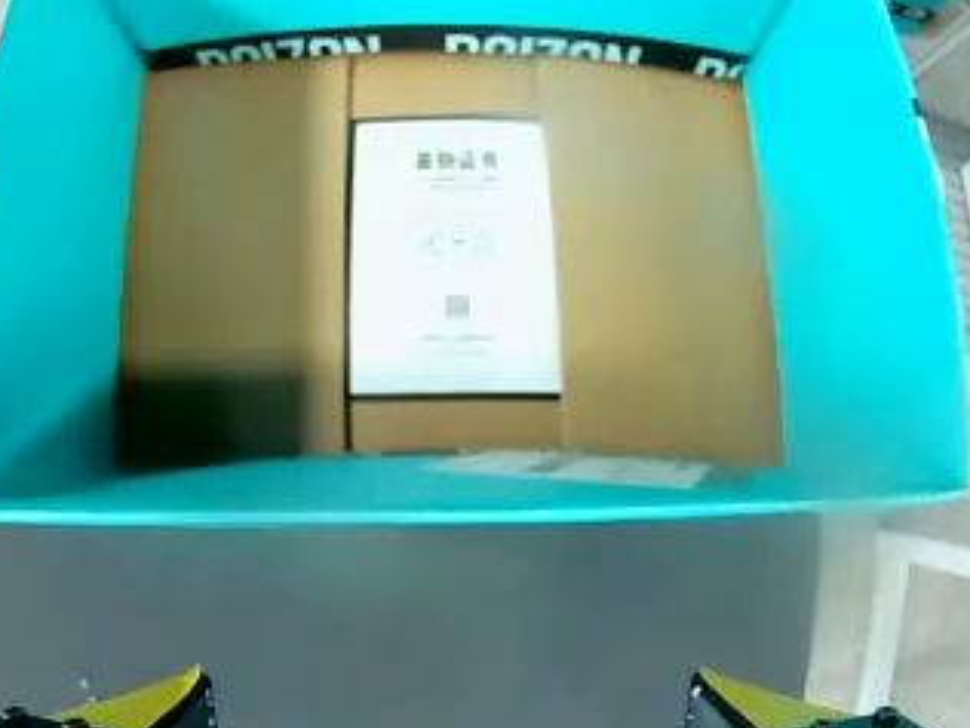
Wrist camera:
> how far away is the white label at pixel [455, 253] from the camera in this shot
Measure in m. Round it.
0.35
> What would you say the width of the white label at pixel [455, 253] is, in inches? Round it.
5
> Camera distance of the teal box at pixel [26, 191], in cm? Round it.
24
